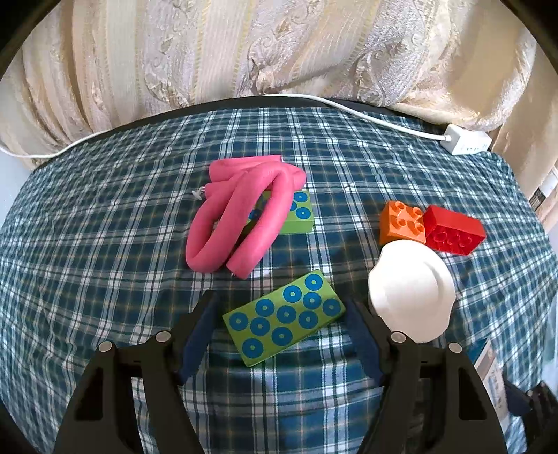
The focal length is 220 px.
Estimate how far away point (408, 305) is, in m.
0.101
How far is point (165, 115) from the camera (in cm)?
27.8
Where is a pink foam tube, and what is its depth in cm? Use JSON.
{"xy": [208, 249], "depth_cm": 12.0}
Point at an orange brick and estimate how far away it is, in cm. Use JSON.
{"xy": [400, 221], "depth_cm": 13.4}
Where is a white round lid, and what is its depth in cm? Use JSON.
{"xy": [411, 289], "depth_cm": 10.6}
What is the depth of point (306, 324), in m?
0.102
